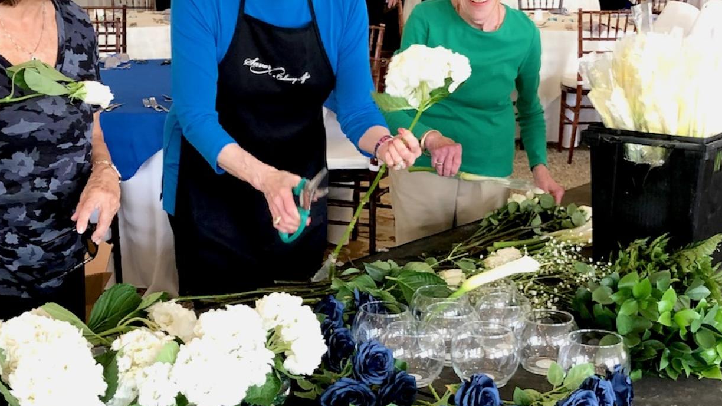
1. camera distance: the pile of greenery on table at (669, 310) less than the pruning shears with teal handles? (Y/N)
Y
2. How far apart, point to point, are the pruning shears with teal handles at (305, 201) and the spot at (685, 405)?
About 0.99 m
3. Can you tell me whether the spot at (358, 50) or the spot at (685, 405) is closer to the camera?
The spot at (685, 405)
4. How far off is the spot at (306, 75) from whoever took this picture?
About 3.42 m
